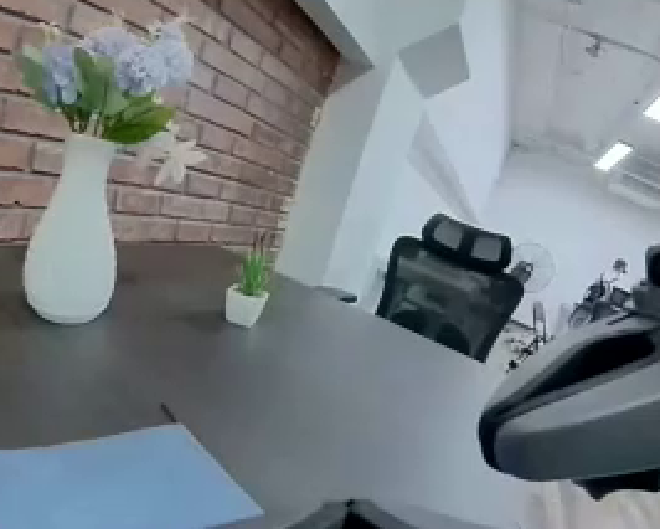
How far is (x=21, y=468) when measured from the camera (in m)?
0.176

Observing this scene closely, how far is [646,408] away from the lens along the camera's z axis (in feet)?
0.302

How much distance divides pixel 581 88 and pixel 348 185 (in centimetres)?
379.2

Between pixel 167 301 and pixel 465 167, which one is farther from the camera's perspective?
pixel 465 167

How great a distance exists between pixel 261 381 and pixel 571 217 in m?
5.390

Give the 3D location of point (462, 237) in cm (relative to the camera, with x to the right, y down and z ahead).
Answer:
(52.5, -11.6, 144.5)

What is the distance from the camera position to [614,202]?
433.7 centimetres

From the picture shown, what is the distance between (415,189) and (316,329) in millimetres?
2213

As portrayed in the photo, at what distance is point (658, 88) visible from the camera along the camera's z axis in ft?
8.810

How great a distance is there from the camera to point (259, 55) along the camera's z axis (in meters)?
0.928

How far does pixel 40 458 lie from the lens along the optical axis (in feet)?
0.625

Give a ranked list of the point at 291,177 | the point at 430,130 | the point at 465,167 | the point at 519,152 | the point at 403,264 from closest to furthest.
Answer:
the point at 291,177
the point at 403,264
the point at 430,130
the point at 465,167
the point at 519,152

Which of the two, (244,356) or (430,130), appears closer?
(244,356)

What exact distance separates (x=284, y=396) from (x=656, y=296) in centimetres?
33.8

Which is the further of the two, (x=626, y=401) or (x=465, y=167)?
(x=465, y=167)

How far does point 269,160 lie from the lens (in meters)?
1.124

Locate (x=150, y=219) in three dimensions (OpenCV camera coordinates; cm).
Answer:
(-40.4, -10.8, 80.9)

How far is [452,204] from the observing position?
12.671 feet

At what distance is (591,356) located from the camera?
151 millimetres

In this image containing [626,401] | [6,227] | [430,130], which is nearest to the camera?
[626,401]

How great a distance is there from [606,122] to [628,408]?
17.301 feet

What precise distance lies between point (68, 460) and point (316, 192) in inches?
45.09

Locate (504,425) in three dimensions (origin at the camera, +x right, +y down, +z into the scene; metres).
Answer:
(0.061, 0.055, 0.114)
